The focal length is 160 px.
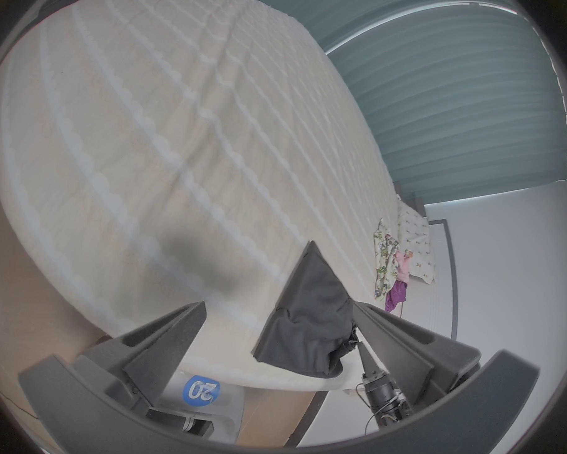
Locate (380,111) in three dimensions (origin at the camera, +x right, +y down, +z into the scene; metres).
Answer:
(0.842, -0.998, 1.093)

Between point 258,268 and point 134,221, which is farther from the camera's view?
point 258,268

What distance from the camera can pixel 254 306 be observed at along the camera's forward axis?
0.650 ft

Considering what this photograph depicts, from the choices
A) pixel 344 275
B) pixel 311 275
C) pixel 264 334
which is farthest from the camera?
pixel 344 275

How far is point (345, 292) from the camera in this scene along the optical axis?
12.77 inches

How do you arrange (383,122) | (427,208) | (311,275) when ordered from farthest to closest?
(427,208) → (383,122) → (311,275)

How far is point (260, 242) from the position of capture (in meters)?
0.220

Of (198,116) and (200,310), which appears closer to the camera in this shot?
(200,310)

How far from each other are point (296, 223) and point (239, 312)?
168 mm

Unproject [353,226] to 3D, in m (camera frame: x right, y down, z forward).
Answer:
(0.206, -0.003, 0.457)

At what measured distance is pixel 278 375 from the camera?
20.8cm

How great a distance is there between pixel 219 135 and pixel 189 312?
206mm

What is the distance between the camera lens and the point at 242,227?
0.203 meters

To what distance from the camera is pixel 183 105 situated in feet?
0.502

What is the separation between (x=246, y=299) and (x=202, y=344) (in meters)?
0.076

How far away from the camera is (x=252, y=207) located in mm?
217

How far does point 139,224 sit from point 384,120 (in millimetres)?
1720

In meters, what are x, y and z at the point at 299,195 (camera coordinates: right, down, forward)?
(0.030, -0.058, 0.294)

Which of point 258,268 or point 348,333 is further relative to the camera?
point 348,333

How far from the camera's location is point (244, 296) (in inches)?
7.50

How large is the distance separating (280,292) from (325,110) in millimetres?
538

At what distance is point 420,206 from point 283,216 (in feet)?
6.212

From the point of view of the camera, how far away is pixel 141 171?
123 mm
